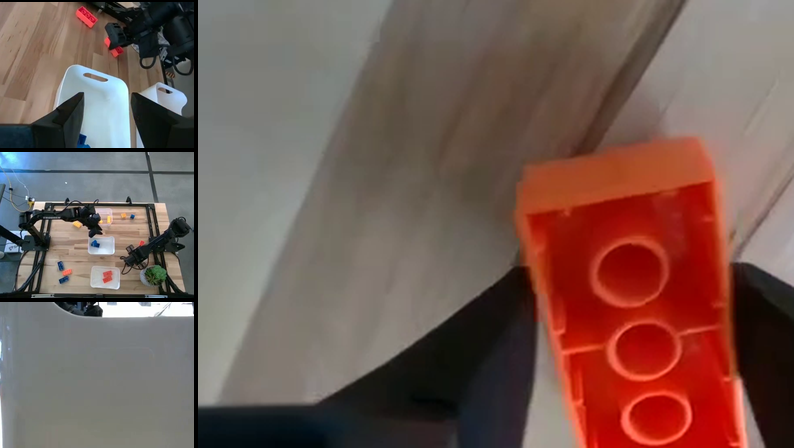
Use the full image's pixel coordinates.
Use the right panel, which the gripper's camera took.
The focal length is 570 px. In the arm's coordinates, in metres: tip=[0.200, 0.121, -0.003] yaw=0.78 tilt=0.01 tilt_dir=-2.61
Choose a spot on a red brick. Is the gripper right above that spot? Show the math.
Red brick: pixel (632, 333)
Going straight down, the gripper lands at: (637, 287)
Offset right in the image ≈ -0.001 m
Offset up in the image ≈ -0.004 m
Image right, in the arm's axes = (cos(yaw), sin(yaw)) = (cos(0.78), sin(0.78)) = (0.711, 0.703)
Image up, in the arm's axes = (-sin(yaw), cos(yaw)) = (-0.703, 0.711)
Move = offset right × image right + offset up × image up = -0.001 × (0.711, 0.703) + (-0.004) × (-0.703, 0.711) = (0.002, -0.004) m
Goal = tip + move = (0.200, 0.121) + (0.002, -0.004) = (0.202, 0.117) m
Distance to move = √(0.002² + (-0.004)²) = 0.004 m
Lined up (within 0.02 m)? 0.004 < 0.02, so yes
